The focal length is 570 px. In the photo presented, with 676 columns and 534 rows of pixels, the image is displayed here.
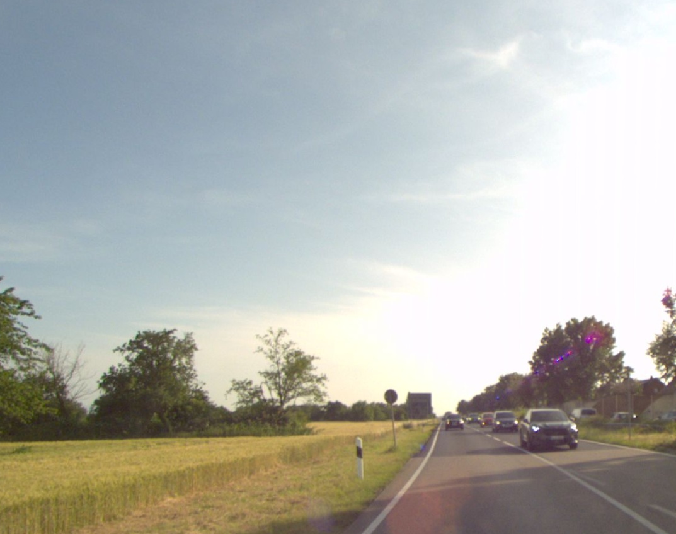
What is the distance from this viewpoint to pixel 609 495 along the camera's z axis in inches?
355

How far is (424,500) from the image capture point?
33.3ft

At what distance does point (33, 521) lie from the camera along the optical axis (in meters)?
8.79

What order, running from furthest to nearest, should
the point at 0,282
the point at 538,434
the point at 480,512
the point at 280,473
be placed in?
the point at 0,282 > the point at 538,434 > the point at 280,473 > the point at 480,512

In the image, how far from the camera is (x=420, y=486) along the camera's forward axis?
12282 mm

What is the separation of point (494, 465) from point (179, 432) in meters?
29.1

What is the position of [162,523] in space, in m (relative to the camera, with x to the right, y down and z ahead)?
(-3.09, 4.58, 10.45)

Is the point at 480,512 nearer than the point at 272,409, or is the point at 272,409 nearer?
the point at 480,512

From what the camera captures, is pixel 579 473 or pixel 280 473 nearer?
pixel 579 473

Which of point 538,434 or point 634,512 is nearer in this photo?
point 634,512

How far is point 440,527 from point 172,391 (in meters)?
38.4

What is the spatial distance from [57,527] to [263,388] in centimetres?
3601

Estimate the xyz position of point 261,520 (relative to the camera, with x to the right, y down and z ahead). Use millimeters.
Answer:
(-1267, 4155, 9317)

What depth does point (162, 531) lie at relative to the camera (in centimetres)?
958

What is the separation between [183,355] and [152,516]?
3231 cm

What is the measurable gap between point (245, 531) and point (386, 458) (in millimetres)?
11657

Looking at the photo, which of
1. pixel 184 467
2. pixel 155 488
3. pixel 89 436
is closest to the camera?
pixel 155 488

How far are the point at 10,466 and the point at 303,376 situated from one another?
2893 cm

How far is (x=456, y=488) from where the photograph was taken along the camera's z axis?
37.0 feet

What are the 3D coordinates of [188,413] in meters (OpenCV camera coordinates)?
(-9.95, 10.21, 41.57)

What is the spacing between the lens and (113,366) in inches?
1768

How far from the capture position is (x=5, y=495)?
11150 millimetres

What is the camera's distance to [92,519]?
391 inches
